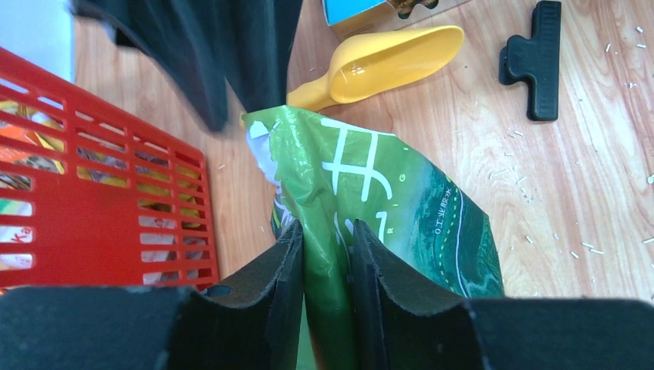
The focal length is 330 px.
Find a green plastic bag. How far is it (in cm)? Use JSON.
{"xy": [348, 175], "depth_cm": 13.3}
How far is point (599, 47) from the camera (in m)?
0.267
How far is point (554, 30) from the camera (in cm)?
27.3
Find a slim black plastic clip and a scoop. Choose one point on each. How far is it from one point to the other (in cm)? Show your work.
Slim black plastic clip: at (527, 55), depth ≈ 27.1 cm
Scoop: at (382, 61), depth ≈ 28.9 cm
Gap across the image ≈ 11.7 cm
Depth gap = 28.9 - 27.1 = 1.8 cm
Distance = √(gap across the image² + depth gap²) = √(11.7² + 1.8²) = 11.8 cm
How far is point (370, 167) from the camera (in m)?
0.137
